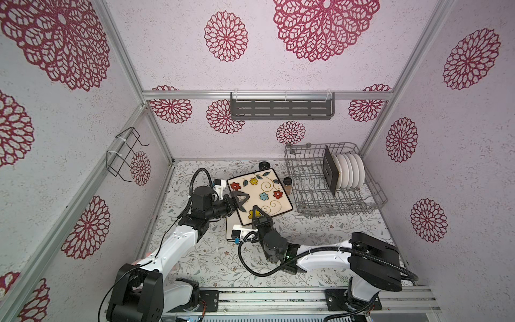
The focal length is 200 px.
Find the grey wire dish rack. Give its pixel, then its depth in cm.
(312, 195), 106.2 cm
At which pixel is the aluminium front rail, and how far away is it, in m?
(204, 301), 0.746 m
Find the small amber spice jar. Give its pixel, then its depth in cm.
(287, 181), 100.1 cm
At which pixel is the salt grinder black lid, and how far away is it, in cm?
(262, 164), 104.5 cm
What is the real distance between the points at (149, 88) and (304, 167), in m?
0.902
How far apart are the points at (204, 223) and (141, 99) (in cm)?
70.6
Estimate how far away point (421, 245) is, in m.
0.830
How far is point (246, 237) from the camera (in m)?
0.672
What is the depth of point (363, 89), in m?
0.949
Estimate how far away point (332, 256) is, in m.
0.506
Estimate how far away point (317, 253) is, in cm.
54.7
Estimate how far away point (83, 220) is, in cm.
65.1
